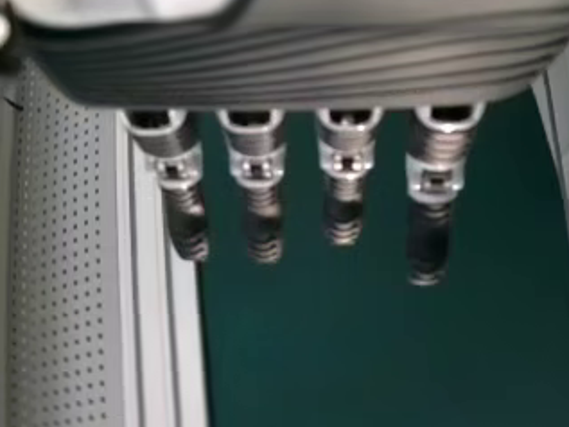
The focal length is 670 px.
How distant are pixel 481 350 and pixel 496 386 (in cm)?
4.0

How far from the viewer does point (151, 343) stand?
0.820 meters

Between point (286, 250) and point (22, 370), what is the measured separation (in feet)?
1.442

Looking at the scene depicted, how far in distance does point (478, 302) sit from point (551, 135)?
192 millimetres

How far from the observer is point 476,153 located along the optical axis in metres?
0.738

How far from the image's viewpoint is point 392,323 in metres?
0.724

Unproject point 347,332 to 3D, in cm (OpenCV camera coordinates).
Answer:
(7.1, 13.3, 74.2)

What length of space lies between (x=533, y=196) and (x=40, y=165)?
28.63 inches

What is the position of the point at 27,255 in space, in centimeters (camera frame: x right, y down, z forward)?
(-38.7, 5.9, 97.6)

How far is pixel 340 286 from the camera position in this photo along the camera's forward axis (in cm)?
76.1

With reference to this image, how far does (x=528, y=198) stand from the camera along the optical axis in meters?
0.695

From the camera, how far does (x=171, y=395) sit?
0.791 m

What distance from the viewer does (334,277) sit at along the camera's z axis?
0.767 meters

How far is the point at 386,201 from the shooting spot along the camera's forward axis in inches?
30.28

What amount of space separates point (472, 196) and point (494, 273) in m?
0.090

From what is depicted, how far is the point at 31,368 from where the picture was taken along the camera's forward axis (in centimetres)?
91.1

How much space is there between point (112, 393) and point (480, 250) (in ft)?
1.620

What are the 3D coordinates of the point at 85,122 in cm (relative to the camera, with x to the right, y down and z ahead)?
(-30.1, -14.1, 99.8)
